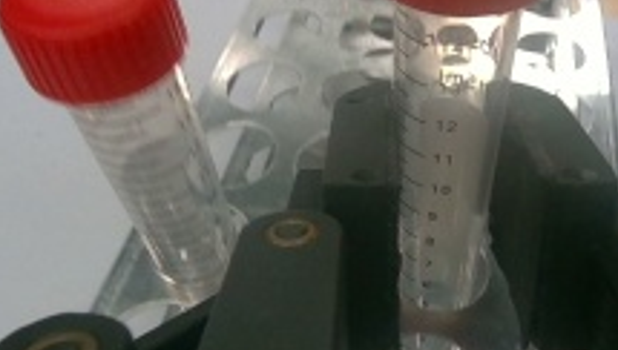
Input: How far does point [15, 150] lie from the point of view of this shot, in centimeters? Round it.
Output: 25 cm from the camera.
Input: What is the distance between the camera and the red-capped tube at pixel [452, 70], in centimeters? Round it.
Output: Close to 7 cm.
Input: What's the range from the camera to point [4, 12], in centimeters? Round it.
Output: The camera is 8 cm from point [4, 12].
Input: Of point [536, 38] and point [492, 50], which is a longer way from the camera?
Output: Point [536, 38] is farther.
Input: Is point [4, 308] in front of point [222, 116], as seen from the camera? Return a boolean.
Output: false
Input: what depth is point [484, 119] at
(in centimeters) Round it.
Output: I'd say 8 cm.
